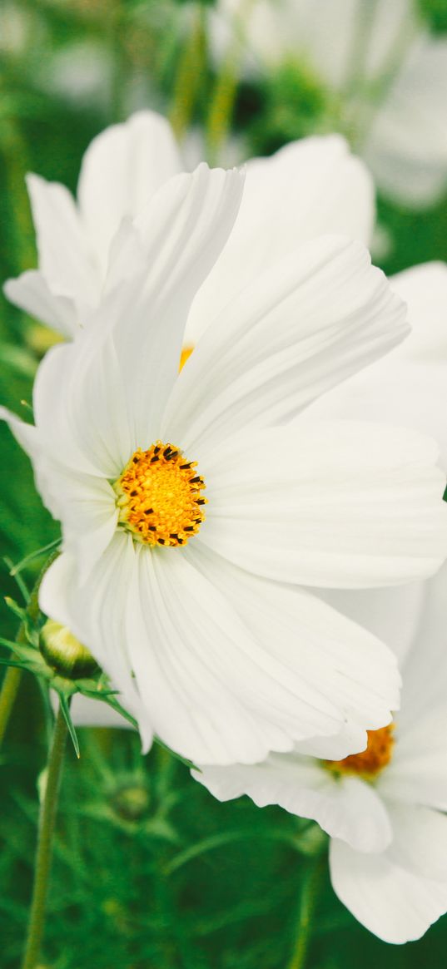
narrower than 2.7 centimetres, the flower disc floret @ (160, 496)? True or false?
=> true
Give the true size of the white flower petal @ (133, 338) along its longest axis. No need to be exact. Don't use digits.
=> five centimetres
Measure how far the flower disc floret @ (160, 496) and the green flower bud @ (65, 652) are from each other. No need to be exact. Don't use digits.
=> three centimetres
